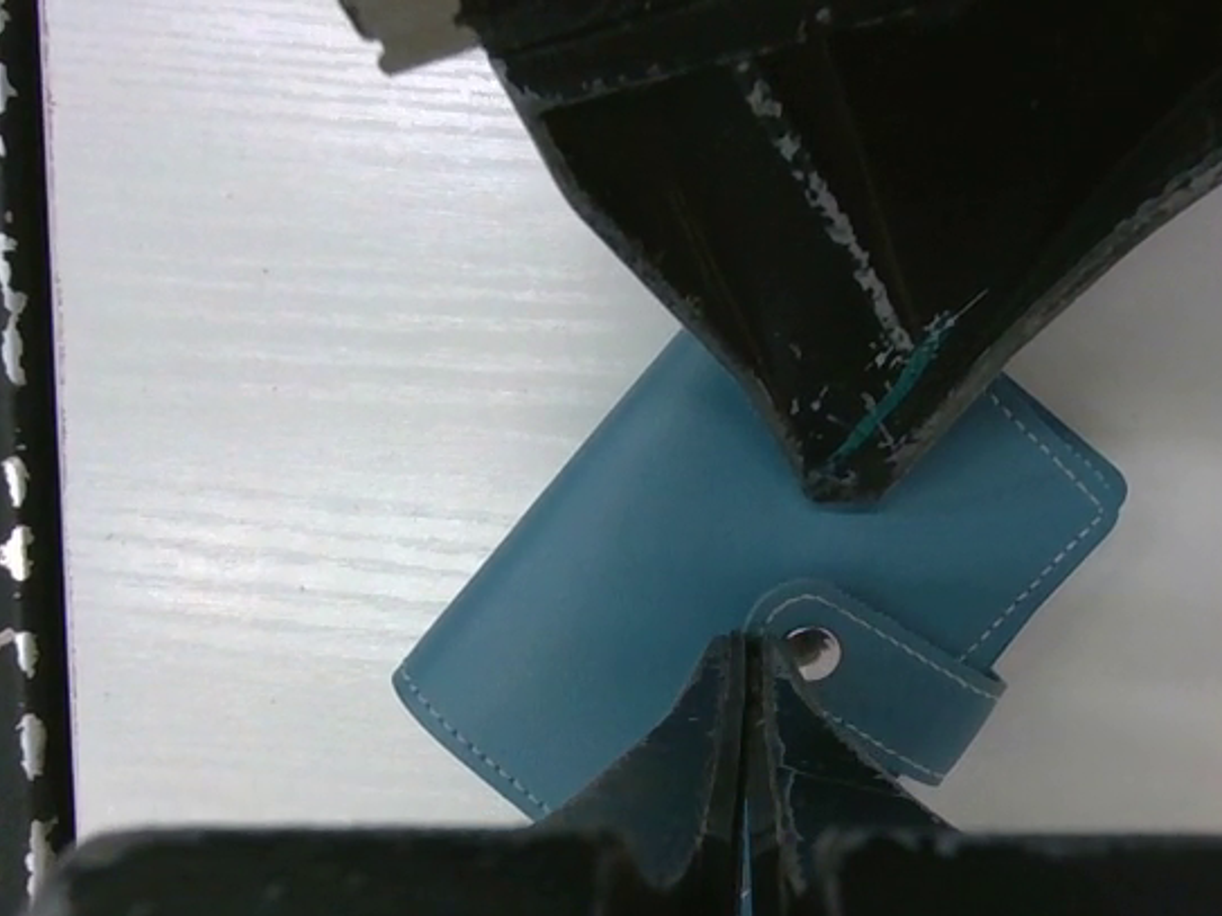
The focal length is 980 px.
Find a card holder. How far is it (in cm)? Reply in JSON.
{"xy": [671, 550], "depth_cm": 15.4}
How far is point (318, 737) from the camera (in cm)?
17.2
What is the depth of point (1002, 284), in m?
0.107
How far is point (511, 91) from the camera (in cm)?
8.5
